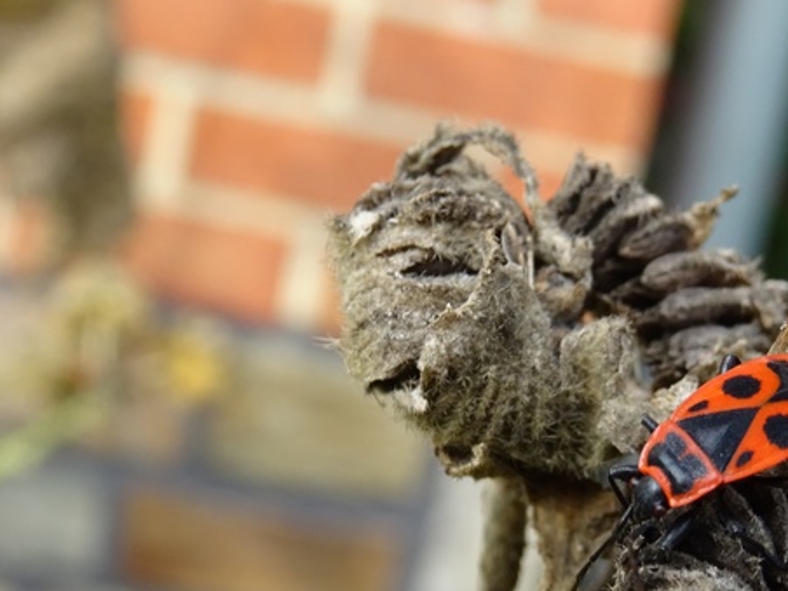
(1) The red brick at pixel (513, 86): less than 280 centimetres from camera? Yes or no?
Solution: Yes.
(2) Of the surface at (626, 466) and the surface at (119, 450), which sits deeper in the scene?
Solution: The surface at (119, 450).
(3) What distance is the surface at (11, 328) from the camera at? Answer in cm. No need to be exact.
Solution: 170 centimetres.
(4) camera to the surface at (101, 149) distance pls
Answer in cm. No need to be exact.
Solution: 156 centimetres.
(5) Distance, the red brick at pixel (513, 86) to the surface at (626, 466)? Answer in cm. No need to be exact.
Solution: 105 centimetres.
(6) Next, the distance between the surface at (119, 450) and the surface at (11, 328). Answer in cm. No need to be exact.
Solution: 12 centimetres.
